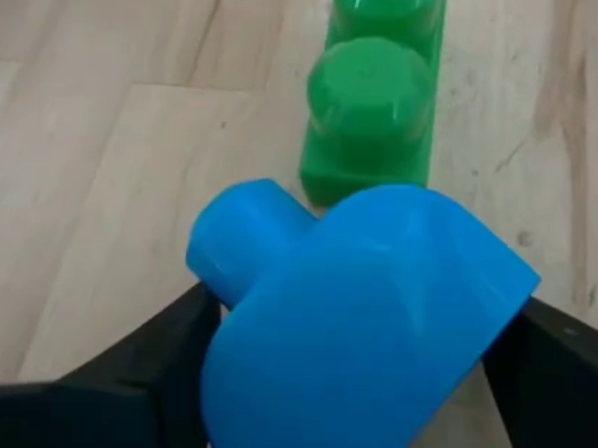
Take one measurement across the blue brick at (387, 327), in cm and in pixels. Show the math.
True size ≈ 4.3 cm
Opposite edges: (218, 327), (504, 327)
Size in pixels = 504 - 218 = 286 px
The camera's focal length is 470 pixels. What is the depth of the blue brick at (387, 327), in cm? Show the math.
Depth = focal length · true size / size in pixels = 470 · 4.3 / 286 = 7.1 cm
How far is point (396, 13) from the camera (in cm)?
9.7
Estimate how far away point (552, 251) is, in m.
0.107
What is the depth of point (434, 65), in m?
0.108
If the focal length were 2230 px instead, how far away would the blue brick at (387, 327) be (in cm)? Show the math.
Depth = focal length · true size / size in pixels = 2230 · 4.3 / 286 = 33.5 cm
